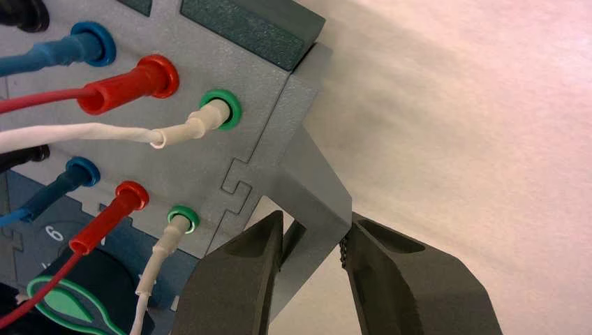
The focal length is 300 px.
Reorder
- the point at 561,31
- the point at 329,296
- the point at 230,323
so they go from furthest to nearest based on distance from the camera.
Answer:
the point at 329,296, the point at 561,31, the point at 230,323

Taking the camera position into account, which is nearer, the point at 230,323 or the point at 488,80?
the point at 230,323

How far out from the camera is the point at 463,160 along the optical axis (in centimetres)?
19.3

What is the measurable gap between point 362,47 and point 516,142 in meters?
0.11

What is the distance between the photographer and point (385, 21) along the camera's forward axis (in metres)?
0.16

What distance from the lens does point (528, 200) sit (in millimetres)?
200

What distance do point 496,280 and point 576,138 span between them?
0.13 metres

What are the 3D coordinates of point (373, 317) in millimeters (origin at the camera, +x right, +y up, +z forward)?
(27, -52, 100)

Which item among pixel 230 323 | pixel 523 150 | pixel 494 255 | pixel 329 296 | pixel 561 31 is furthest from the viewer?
pixel 329 296

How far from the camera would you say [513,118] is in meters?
0.17

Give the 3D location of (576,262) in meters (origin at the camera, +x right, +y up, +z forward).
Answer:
(0.208, -0.071, 0.218)

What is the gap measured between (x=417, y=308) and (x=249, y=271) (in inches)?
1.65

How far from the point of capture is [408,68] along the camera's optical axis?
17.1cm

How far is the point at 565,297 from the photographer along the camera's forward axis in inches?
9.30

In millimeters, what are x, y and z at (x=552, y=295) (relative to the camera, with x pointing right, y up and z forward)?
(208, -105, 237)

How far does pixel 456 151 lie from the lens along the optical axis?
0.626ft

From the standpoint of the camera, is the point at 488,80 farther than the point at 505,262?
No

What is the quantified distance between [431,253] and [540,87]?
142 millimetres

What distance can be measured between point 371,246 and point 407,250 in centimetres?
1.1

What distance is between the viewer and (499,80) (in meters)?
0.17

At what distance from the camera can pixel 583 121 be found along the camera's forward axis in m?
0.17
